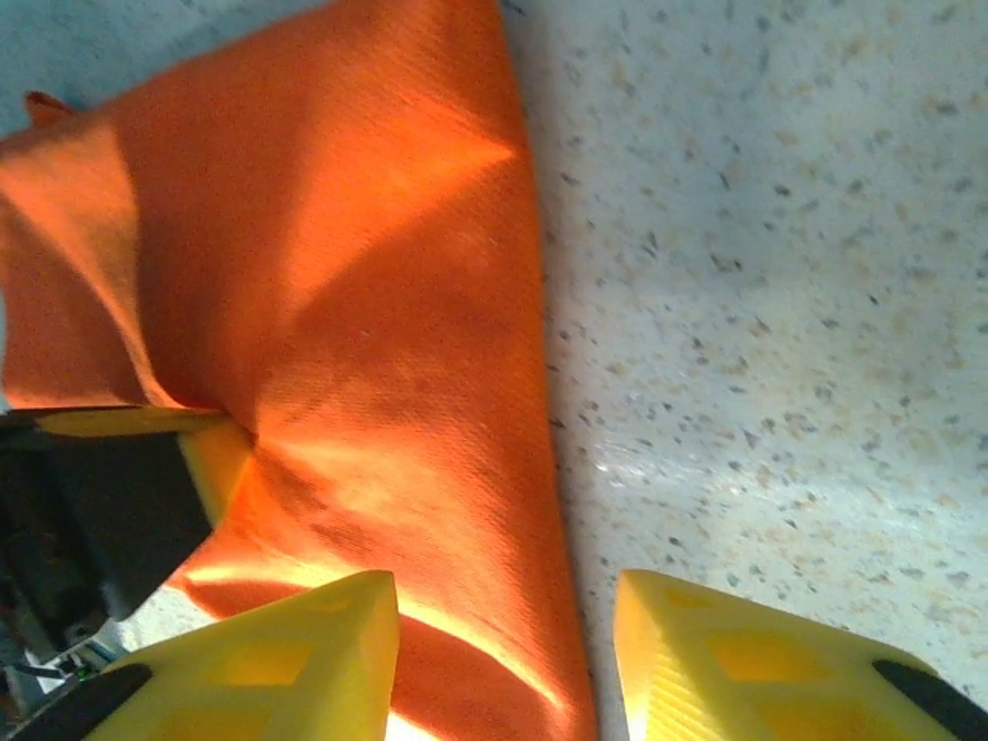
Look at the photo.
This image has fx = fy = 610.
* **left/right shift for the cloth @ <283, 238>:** left 5.9 cm
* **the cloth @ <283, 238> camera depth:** 16.1 cm
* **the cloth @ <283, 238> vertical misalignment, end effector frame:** up 3.4 cm
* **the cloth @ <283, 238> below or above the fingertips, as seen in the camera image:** above
